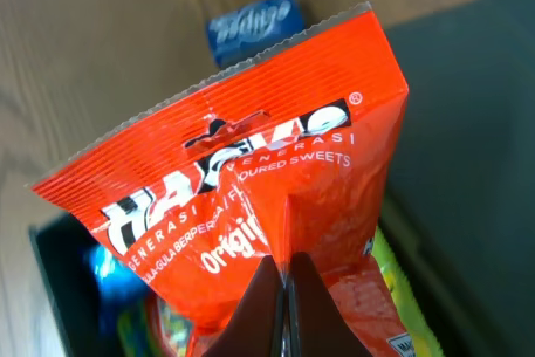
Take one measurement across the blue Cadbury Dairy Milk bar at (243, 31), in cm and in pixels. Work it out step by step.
Physical span ≈ 7.6 cm
Edges: (210, 46), (299, 9)
Apparent span = √((299 − 210)² + (46 − 9)²) = 96 px
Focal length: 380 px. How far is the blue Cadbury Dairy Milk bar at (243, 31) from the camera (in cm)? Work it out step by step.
Distance = focal length × physical span ÷ apparent span = 380 × 7.6 ÷ 96 = 30.1 cm
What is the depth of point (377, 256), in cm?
21.9
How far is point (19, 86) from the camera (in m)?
0.363
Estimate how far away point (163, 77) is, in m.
0.331
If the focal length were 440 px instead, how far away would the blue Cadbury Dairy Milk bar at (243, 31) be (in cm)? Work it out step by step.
Distance = focal length × physical span ÷ apparent span = 440 × 7.6 ÷ 96 = 34.8 cm
